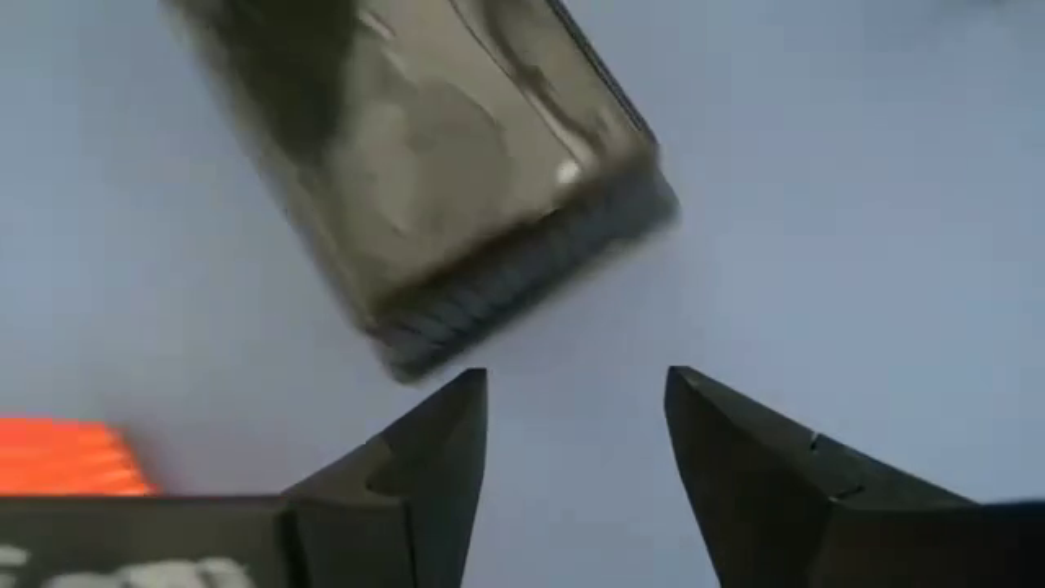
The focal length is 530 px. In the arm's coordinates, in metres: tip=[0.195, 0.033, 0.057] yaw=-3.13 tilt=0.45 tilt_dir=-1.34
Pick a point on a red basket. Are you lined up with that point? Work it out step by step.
Red basket: pixel (57, 458)
Where the gripper would land: (577, 366)
Error right in the image: about -0.155 m
Error up in the image: about -0.026 m
Image right, in the arm's axes = (cos(yaw), sin(yaw)) = (cos(-3.13), sin(-3.13)) = (-1.000, -0.012)
Image up, in the arm's axes = (-sin(yaw), cos(yaw)) = (0.012, -1.000)
Move = error right * image right + error up * image up = -0.155 * (-1.000, -0.012) + (-0.026) * (0.012, -1.000) = (0.155, 0.028) m
Goal = tip + move = (0.195, 0.033) + (0.155, 0.028) = (0.350, 0.061) m
Distance to move = sqrt(0.155^2 + 0.028^2) = 0.158 m
Lined up (within 0.02 m)? 0.158 >= 0.02, so no
